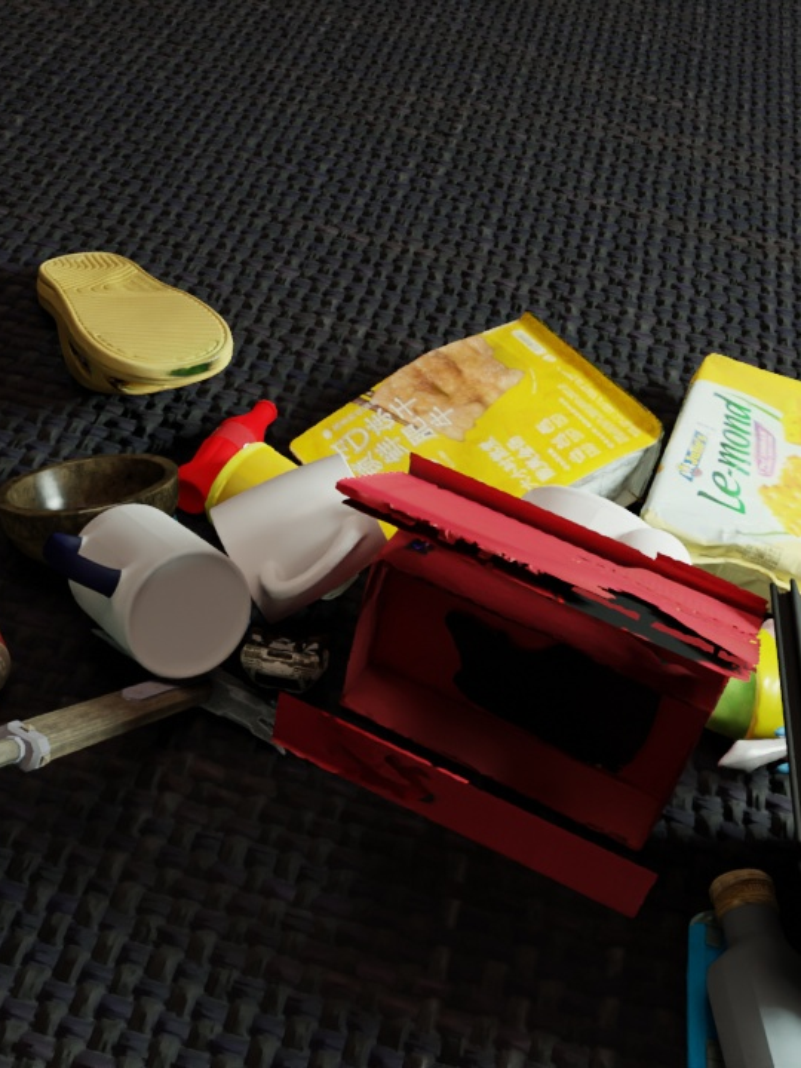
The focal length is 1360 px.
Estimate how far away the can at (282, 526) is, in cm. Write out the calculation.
Opposite edges: (218, 539), (351, 472)
True size ≈ 10.1 cm
Size in pixels = sqrt((351 - 218)^2 + (539 - 472)^2) = 149 px
Distance = focal length * true size / size in pixels = 1360 * 10.1 / 149 = 92.2 cm
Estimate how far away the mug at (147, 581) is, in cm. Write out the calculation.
Opposite edges: (93, 518), (224, 661)
True size ≈ 11.4 cm
Size in pixels = sqrt((224 - 93)^2 + (661 - 518)^2) = 194 px
Distance = focal length * true size / size in pixels = 1360 * 11.4 / 194 = 79.9 cm
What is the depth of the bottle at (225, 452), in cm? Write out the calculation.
Opposite edges: (274, 404), (177, 507)
True size ≈ 10.3 cm
Size in pixels = sqrt((274 - 177)^2 + (507 - 404)^2) = 141 px
Distance = focal length * true size / size in pixels = 1360 * 10.3 / 141 = 99.3 cm
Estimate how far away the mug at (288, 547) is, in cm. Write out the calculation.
Opposite edges: (220, 542), (352, 471)
True size ≈ 9.1 cm
Size in pixels = sqrt((352 - 220)^2 + (542 - 471)^2) = 150 px
Distance = focal length * true size / size in pixels = 1360 * 9.1 / 150 = 82.5 cm
